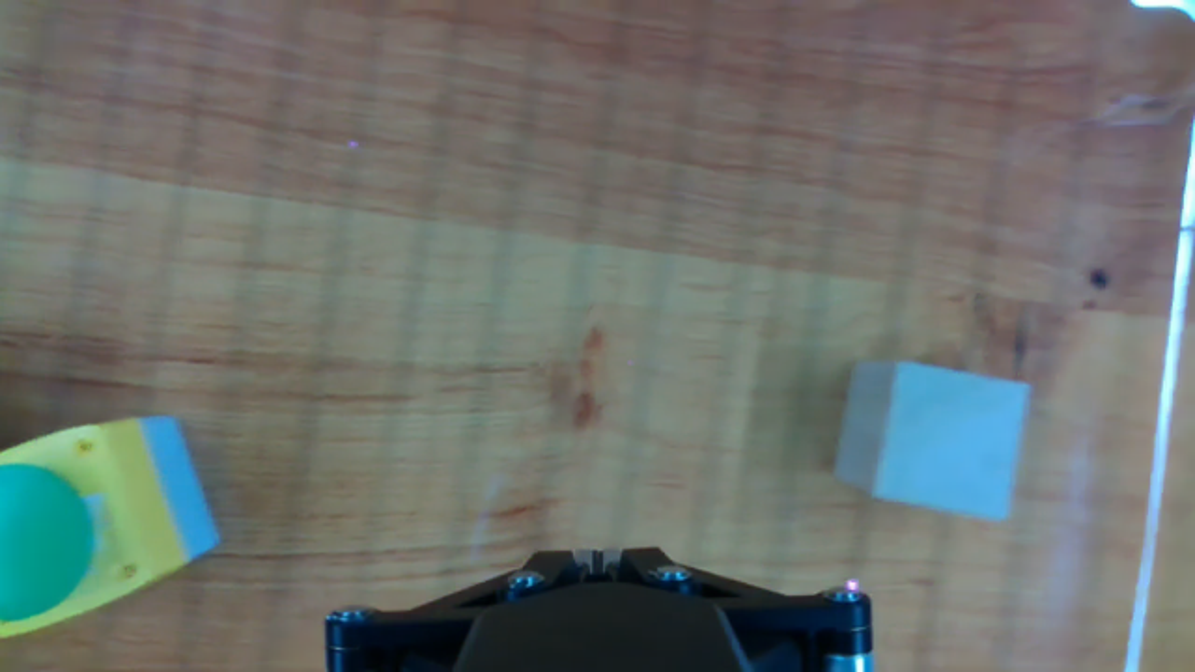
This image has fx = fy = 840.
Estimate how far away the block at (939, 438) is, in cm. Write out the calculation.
Real span ≈ 7.9 cm
Endpoints: (842, 421), (1019, 453)
Span in pixels = sqrt((1019 - 842)^2 + (453 - 421)^2) = 180 px
Distance = focal length * real span / span in pixels = 840 * 7.9 / 180 = 36.9 cm
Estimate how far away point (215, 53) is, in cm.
41.9
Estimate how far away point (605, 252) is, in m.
0.423
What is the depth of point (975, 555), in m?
0.427
